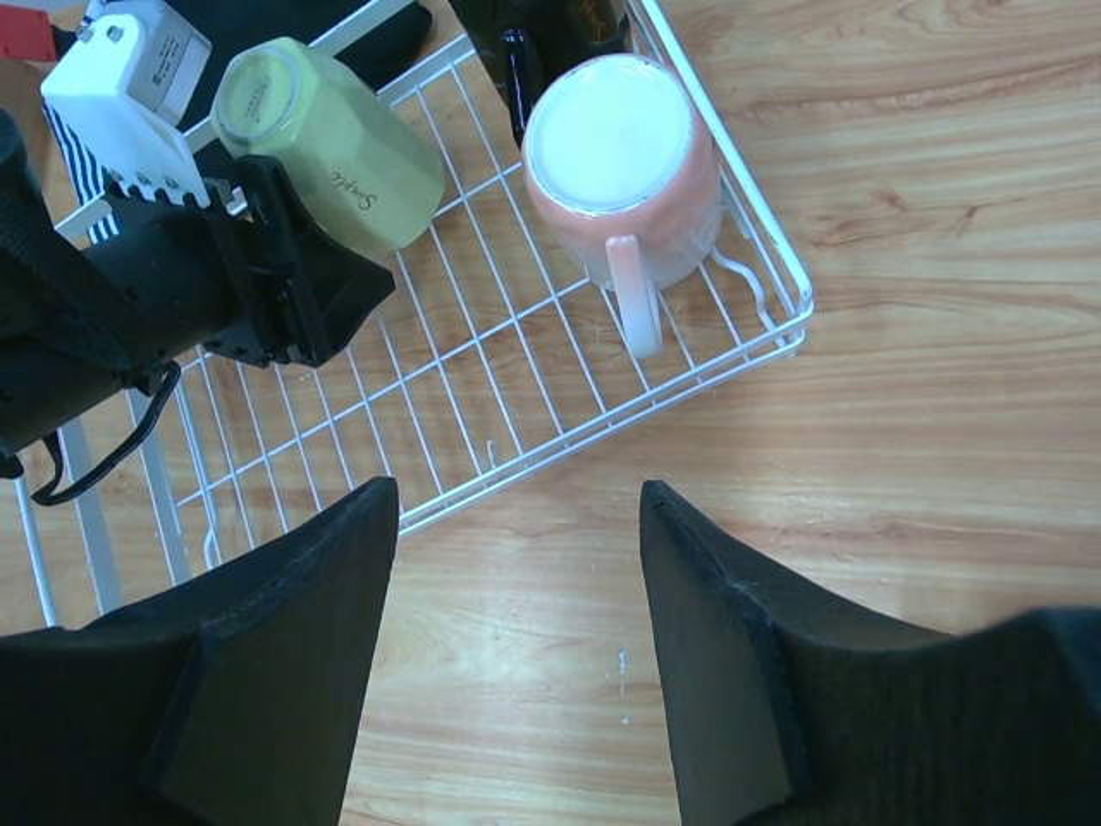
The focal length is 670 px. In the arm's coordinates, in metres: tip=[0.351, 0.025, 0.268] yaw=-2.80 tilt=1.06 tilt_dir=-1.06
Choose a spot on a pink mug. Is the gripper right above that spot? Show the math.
Pink mug: pixel (611, 145)
Where the gripper would land: (663, 511)
Gap right in the picture ≈ 0.002 m
Gap up in the picture ≈ 0.151 m
Picture right, in the arm's axes = (cos(yaw), sin(yaw)) = (cos(-2.80), sin(-2.80)) = (-0.942, -0.335)
Picture up, in the arm's axes = (-sin(yaw), cos(yaw)) = (0.335, -0.942)
Move = gap right × picture right + gap up × picture up = 0.002 × (-0.942, -0.335) + 0.151 × (0.335, -0.942) = (0.049, -0.143) m
New position = tip + move = (0.351, 0.025) + (0.049, -0.143) = (0.400, -0.118) m
Length of the move = √(0.049² + (-0.143)²) = 0.151 m
Lined up (within 0.02 m)? 0.151 ≥ 0.02, so no
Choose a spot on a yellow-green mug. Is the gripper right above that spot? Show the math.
Yellow-green mug: pixel (336, 145)
Where the gripper would land: (663, 511)
Gap right in the picture ≈ -0.126 m
Gap up in the picture ≈ 0.167 m
Picture right, in the arm's axes = (cos(yaw), sin(yaw)) = (cos(-2.80), sin(-2.80)) = (-0.942, -0.335)
Picture up, in the arm's axes = (-sin(yaw), cos(yaw)) = (0.335, -0.942)
Move = gap right × picture right + gap up × picture up = -0.126 × (-0.942, -0.335) + 0.167 × (0.335, -0.942) = (0.175, -0.115) m
New position = tip + move = (0.351, 0.025) + (0.175, -0.115) = (0.526, -0.090) m
Length of the move = √(0.175² + (-0.115)²) = 0.209 m
Lined up (within 0.02 m)? 0.209 ≥ 0.02, so no
